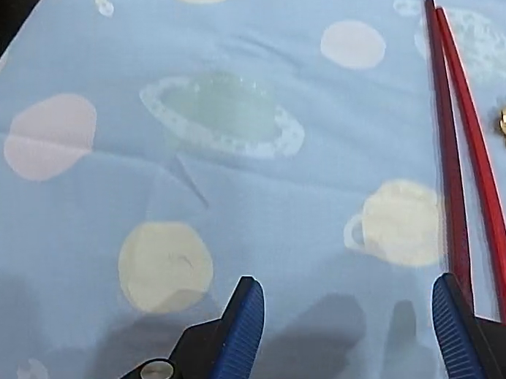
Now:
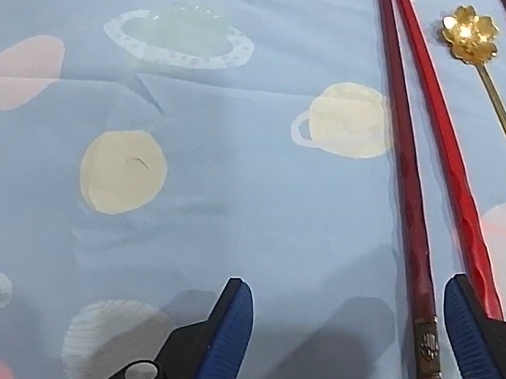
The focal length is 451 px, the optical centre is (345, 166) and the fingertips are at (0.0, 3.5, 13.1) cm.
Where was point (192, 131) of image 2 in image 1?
[238, 228]
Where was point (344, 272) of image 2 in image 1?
out of view
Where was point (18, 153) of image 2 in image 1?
[49, 233]
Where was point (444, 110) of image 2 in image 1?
[498, 210]
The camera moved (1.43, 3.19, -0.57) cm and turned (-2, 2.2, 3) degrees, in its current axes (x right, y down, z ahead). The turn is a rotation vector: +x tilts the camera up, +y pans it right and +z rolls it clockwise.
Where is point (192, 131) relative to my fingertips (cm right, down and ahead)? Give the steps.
Match in image 1: (238, 228)
Lens distortion: small
With the camera's turn undone = (238, 228) rotated by (2, -2.2, -3) degrees = (223, 219)
Shift in y = 219 - 131 = 88 px
Pixels from centre = 219 - 166 = 53 px
Depth = (focal length × move down - pixels from centre × move ahead) / shift = (451 × 3.19 - 53 × (-0.57)) / 88 = (1438.69 - (-30.21)) / 88 = 1468.9 / 88 = 16.7 cm
Right of the camera ≈ -5.9 cm
Down from the camera ≈ -1.4 cm
Offset = (right, down, depth) - fingertips = (-5.9, -1.4, 16.7) - (0.0, 3.5, 13.1) = (-5.9, -4.9, 3.6) cm
Between the fingers? no
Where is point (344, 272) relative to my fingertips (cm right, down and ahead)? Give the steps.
Match in image 1: out of view, so can't triangulate
Depth ≈ 14.4 cm
Right of the camera = (x - centre x) × depth / focal length = (344 - 345) × 14.4 / 451 = 0.0 cm
Down from the camera = (y - centre y) × depth / focal length = (272 - 166) × 14.4 / 451 = 3.4 cm
Offset = (right, down, depth) - fingertips = (0.0, 3.4, 14.4) - (0.0, 3.5, 13.1) = (0.0, -0.1, 1.3) cm
Between the fingers? maybe
